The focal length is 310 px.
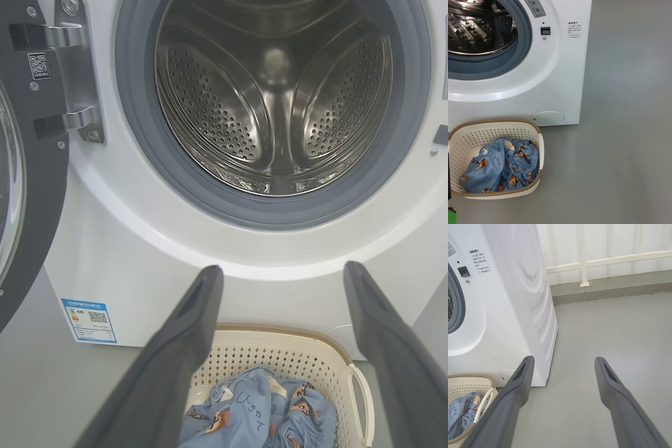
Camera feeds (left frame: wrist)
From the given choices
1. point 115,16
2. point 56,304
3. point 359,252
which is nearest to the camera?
point 115,16

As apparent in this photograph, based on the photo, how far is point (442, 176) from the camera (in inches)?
12.92

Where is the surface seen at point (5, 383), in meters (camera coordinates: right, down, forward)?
(-0.328, 0.244, 0.539)

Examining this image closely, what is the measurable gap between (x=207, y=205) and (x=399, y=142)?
0.240 metres

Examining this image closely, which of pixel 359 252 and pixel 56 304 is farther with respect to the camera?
pixel 56 304

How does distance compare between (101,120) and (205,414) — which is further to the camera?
(205,414)

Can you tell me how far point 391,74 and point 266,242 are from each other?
256 millimetres

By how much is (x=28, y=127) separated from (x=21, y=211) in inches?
2.73

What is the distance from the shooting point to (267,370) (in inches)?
19.29

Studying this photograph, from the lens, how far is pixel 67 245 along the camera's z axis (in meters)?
0.447

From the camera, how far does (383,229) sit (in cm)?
38.2

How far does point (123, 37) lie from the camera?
29.4 centimetres

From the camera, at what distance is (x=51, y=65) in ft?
0.931

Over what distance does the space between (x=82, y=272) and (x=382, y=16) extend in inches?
18.79

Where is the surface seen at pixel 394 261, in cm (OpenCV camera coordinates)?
(23.7, 5.4, 39.8)

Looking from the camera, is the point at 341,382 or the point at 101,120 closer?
the point at 101,120

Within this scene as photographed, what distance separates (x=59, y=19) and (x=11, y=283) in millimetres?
229

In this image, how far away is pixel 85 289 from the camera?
493 millimetres

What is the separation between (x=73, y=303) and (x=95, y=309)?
0.032 meters

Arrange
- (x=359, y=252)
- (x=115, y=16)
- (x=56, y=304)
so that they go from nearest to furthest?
(x=115, y=16) → (x=359, y=252) → (x=56, y=304)

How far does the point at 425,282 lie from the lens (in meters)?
0.415

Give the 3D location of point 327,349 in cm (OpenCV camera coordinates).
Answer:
(15.7, 19.4, 45.8)

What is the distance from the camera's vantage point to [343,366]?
1.415ft
